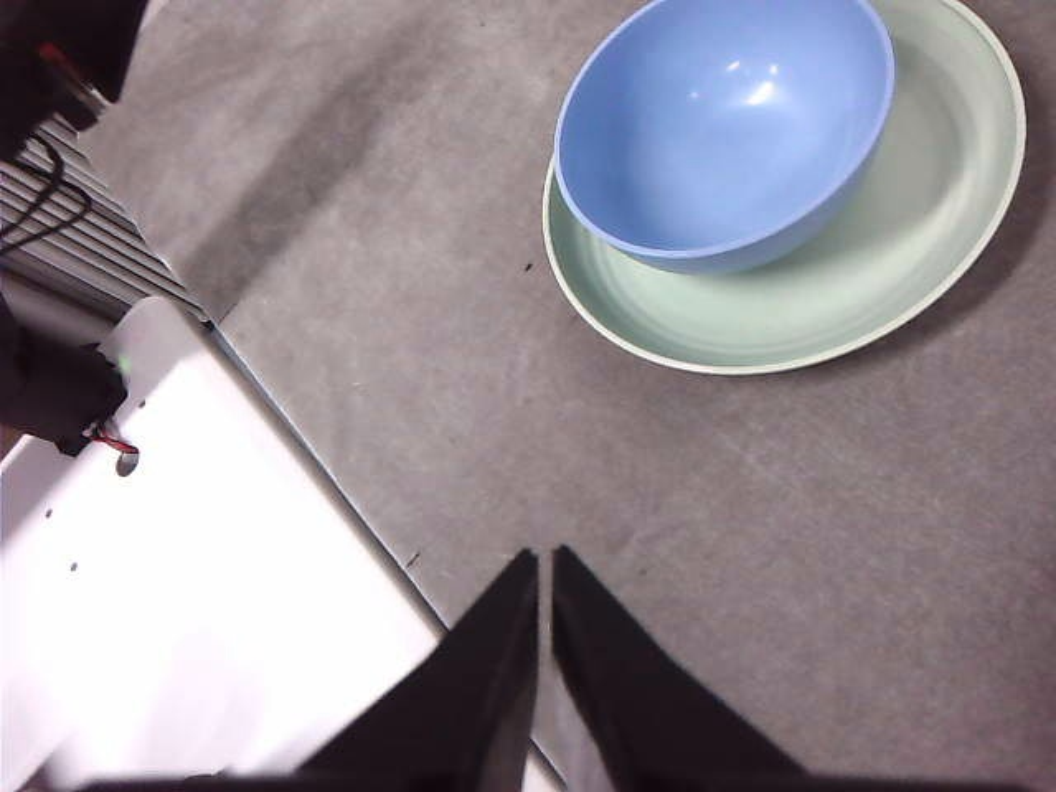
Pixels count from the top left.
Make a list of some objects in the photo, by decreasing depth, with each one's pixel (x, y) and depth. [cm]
blue bowl: [700, 136], 34.5 cm
light green plate: [944, 174], 30.3 cm

